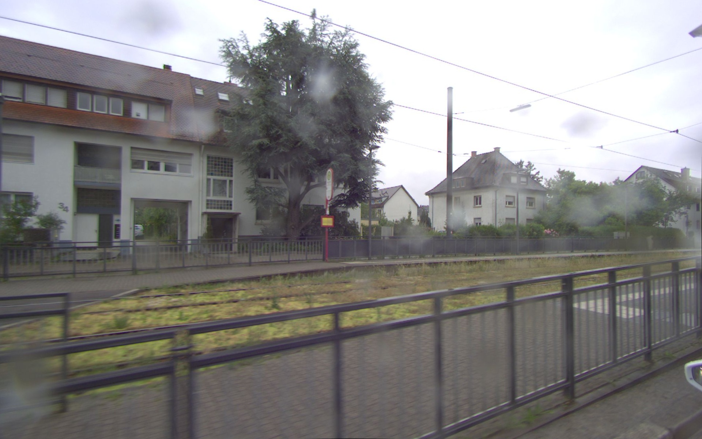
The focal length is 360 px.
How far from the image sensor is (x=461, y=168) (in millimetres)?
53776

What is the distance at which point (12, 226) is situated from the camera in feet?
58.6

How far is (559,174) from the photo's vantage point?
1930 inches

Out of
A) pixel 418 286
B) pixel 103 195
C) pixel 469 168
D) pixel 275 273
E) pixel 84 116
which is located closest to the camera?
pixel 418 286

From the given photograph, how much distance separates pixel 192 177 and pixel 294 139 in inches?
299

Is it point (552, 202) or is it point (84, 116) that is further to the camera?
point (552, 202)

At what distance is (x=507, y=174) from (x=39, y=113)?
47.0 metres

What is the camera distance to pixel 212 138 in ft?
73.5

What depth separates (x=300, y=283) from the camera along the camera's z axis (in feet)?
32.0

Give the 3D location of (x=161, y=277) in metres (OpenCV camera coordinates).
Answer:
(-5.15, 1.42, 9.63)

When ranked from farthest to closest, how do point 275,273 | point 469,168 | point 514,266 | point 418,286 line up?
point 469,168 → point 514,266 → point 275,273 → point 418,286

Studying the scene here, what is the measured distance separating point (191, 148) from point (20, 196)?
8.48 meters

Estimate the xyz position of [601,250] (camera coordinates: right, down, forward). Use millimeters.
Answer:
(13902, 1509, 20209)

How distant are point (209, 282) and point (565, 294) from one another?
26.7 ft

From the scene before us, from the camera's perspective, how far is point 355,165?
67.1 feet

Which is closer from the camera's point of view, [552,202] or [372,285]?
[372,285]

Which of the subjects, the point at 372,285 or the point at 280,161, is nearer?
the point at 372,285

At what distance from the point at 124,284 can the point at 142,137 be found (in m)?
14.8

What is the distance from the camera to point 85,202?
20.5m

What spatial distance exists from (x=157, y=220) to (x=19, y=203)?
993 inches

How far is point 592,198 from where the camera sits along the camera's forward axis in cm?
4360

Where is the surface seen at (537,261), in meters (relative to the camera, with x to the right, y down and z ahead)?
(8.24, 1.71, 16.15)

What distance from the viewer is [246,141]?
773 inches
